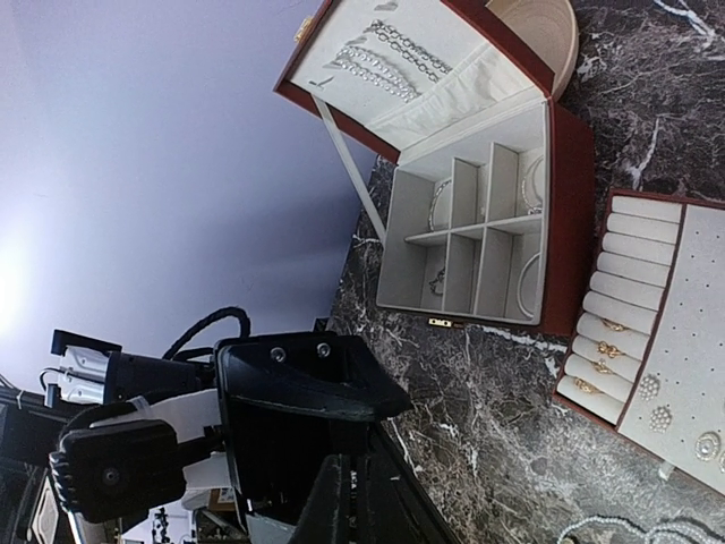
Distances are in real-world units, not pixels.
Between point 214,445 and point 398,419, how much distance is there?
0.339 m

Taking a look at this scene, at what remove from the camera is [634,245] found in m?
0.207

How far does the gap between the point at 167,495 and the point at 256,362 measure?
0.229 ft

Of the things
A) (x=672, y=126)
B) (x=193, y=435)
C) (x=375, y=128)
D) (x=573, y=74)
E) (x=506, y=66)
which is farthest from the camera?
(x=375, y=128)

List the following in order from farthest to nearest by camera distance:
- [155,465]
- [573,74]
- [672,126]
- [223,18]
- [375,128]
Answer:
[223,18]
[375,128]
[573,74]
[672,126]
[155,465]

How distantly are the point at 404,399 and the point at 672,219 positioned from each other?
0.206 m

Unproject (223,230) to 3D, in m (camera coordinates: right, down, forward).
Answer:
(-0.226, -0.074, 0.655)

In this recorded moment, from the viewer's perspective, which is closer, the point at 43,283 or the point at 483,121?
the point at 483,121

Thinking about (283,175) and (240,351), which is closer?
(240,351)

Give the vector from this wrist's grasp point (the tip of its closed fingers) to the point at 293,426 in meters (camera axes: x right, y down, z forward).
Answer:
(-0.027, 0.019, 0.076)

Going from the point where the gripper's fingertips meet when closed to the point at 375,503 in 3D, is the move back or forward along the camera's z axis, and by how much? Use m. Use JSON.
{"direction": "back", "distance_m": 0.025}

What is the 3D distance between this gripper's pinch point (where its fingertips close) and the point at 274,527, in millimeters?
72

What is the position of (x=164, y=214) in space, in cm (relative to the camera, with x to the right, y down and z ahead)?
(-32.1, -9.9, 60.8)

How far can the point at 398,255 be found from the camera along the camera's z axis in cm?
43.8

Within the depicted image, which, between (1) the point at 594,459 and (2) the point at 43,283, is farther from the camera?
(2) the point at 43,283

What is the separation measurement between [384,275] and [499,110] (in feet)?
0.708

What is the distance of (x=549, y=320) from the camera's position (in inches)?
9.18

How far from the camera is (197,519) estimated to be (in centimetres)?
305.1

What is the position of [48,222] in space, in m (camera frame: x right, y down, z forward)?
(-0.532, -0.087, 0.531)

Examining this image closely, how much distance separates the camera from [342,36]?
0.956 ft

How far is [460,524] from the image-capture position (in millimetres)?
320

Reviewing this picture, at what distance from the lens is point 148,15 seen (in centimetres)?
48.4

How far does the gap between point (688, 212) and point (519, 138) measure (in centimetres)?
16.8

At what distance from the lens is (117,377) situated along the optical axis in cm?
19.9

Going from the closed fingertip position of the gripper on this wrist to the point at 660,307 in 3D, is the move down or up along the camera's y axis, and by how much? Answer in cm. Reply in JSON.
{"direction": "up", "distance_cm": 3.1}

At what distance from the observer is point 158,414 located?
0.494ft

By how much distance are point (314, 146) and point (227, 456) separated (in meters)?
0.587
